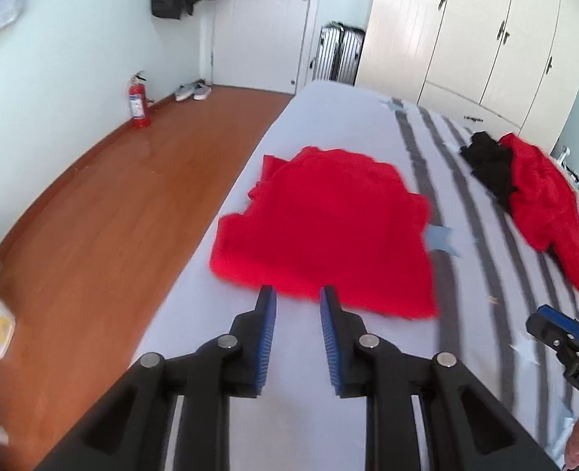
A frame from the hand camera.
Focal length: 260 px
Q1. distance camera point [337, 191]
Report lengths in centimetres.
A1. 30.4 centimetres

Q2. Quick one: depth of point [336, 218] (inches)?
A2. 11.2 inches

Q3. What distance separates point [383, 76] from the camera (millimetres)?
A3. 1143 millimetres

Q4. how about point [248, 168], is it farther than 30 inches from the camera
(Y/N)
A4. N

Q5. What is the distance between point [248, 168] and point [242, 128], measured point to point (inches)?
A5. 47.5 inches

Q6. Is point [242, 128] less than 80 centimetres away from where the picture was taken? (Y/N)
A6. N

